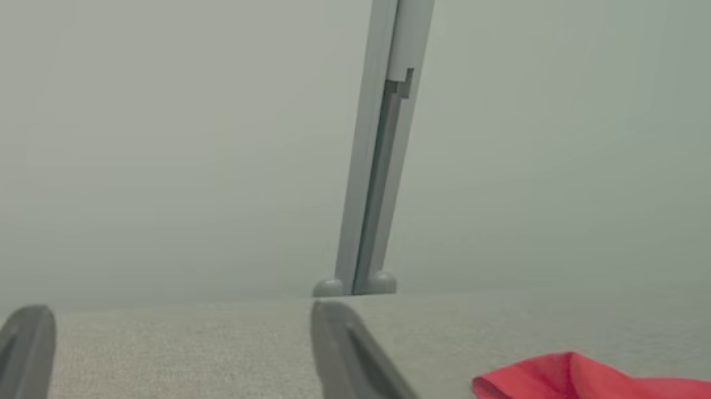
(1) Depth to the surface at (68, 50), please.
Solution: 622 millimeters.
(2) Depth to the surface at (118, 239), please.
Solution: 715 millimeters.
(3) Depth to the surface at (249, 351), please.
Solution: 434 millimeters.
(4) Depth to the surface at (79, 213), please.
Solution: 686 millimeters.
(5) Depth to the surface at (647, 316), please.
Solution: 577 millimeters.
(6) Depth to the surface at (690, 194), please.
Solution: 1000 millimeters.
